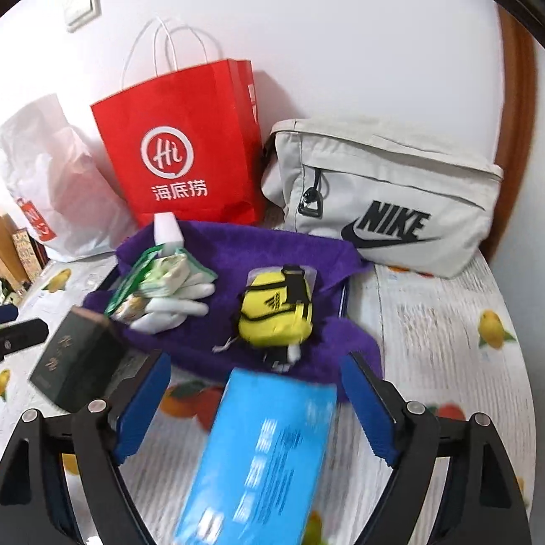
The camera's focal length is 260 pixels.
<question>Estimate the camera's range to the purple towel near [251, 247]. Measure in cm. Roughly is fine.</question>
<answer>37</answer>
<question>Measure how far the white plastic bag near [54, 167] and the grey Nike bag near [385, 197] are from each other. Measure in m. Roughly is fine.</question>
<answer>0.48</answer>
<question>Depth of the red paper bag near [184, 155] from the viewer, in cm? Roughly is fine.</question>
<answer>32</answer>
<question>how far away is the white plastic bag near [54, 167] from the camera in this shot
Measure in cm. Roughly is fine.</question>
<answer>28</answer>
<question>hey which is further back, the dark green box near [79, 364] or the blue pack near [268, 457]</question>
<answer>dark green box</answer>
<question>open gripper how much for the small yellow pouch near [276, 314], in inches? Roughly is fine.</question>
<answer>3</answer>
